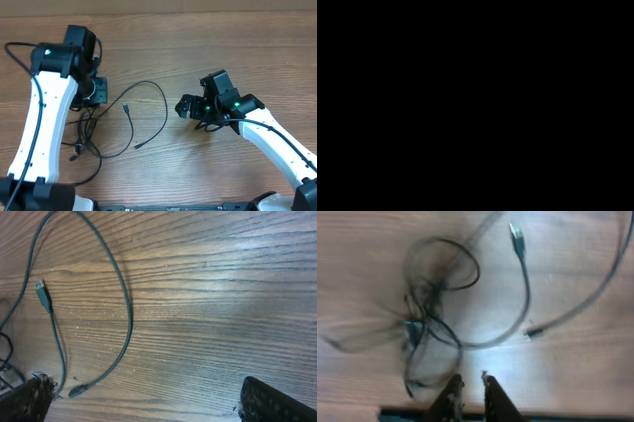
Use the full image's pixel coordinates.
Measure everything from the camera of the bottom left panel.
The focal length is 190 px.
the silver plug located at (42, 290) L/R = left
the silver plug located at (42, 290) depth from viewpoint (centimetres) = 27
